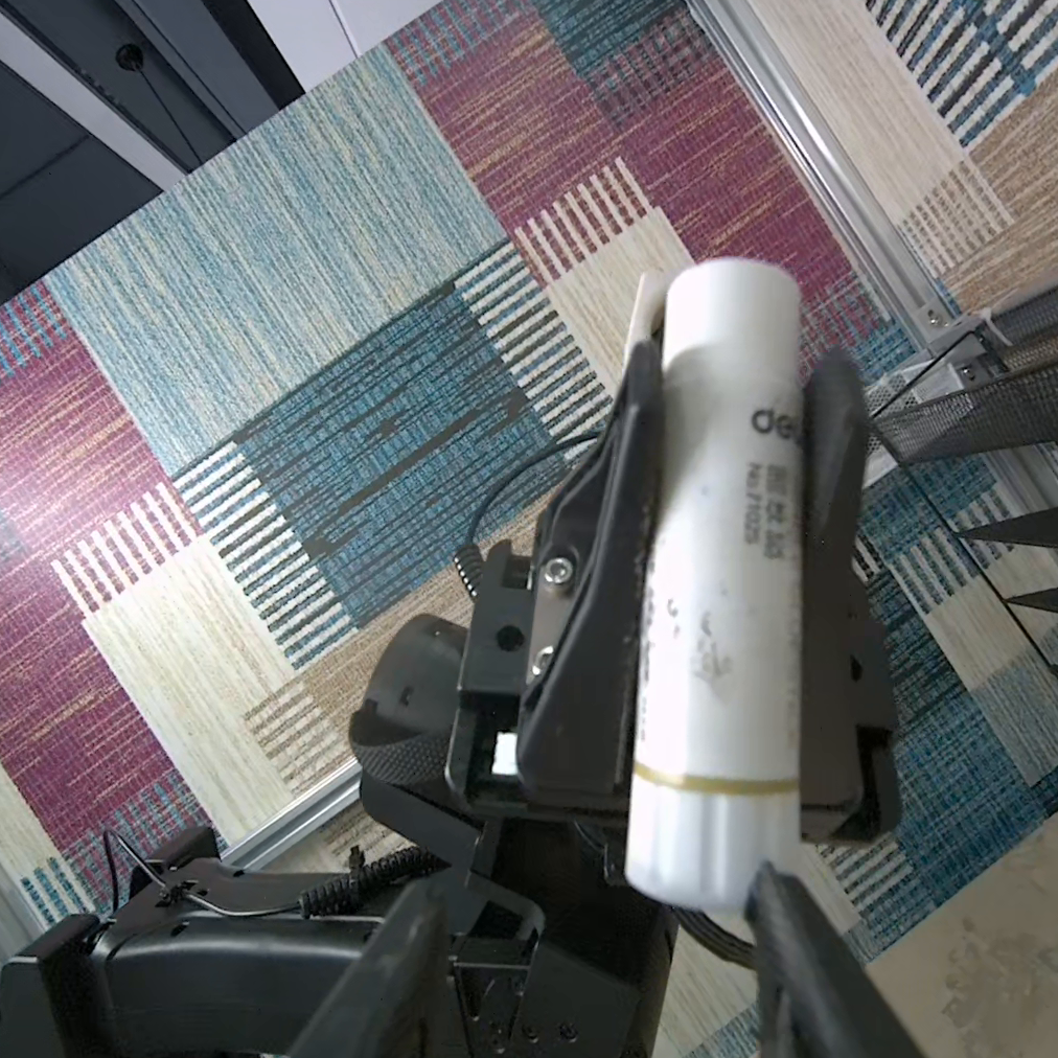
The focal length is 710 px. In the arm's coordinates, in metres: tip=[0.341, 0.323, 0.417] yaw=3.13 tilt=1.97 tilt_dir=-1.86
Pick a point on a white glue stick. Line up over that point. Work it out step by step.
White glue stick: at (719, 575)
Going straight down, the gripper lands: below the image
Offset right in the image ≈ 0.039 m
Offset up in the image ≈ 0.007 m
Image right, in the arm's axes = (cos(yaw), sin(yaw)) = (cos(3.13), sin(3.13)) = (-1.000, 0.012)
Image up, in the arm's axes = (-sin(yaw), cos(yaw)) = (-0.012, -1.000)
Move = offset right * image right + offset up * image up = 0.039 * (-1.000, 0.012) + 0.007 * (-0.012, -1.000) = (-0.039, -0.007) m
Target = tip + move = (0.341, 0.323) + (-0.039, -0.007) = (0.302, 0.316) m
Distance to move = sqrt((-0.039)^2 + (-0.007)^2) = 0.040 m
Lined up to begin with (within 0.02 m)? 0.040 >= 0.02, so no
